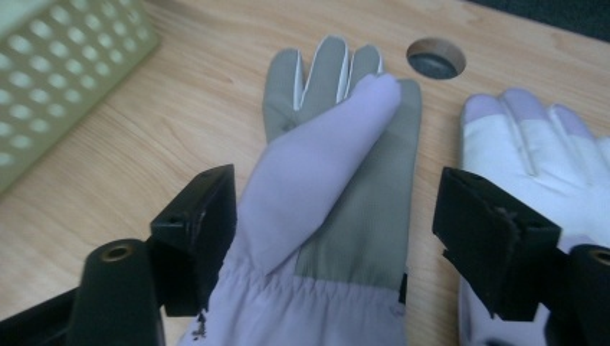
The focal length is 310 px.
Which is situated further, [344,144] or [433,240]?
[433,240]

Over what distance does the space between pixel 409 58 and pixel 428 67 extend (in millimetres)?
18

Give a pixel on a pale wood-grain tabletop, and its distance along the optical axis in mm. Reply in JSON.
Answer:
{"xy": [209, 108], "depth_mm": 247}

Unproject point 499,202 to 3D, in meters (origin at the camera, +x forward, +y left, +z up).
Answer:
(0.076, -0.047, -0.007)

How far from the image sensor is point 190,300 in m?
0.065

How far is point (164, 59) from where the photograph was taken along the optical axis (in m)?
0.271

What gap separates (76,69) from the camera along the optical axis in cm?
22.0

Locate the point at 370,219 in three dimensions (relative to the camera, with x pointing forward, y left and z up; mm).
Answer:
(189, -40, -29)

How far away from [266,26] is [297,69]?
7.8cm

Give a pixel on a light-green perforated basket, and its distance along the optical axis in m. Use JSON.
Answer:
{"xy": [58, 80], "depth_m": 0.212}

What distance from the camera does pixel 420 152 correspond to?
0.225m

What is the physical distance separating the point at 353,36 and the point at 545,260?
0.841 ft

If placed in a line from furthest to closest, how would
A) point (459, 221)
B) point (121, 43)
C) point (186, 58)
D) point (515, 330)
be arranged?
point (186, 58), point (121, 43), point (515, 330), point (459, 221)

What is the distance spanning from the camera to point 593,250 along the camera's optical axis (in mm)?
63

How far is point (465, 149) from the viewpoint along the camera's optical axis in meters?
0.198

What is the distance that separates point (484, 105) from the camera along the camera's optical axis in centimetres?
20.7

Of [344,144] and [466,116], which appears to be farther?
[466,116]

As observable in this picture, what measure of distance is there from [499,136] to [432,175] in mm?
47

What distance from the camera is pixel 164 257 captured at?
0.064 meters
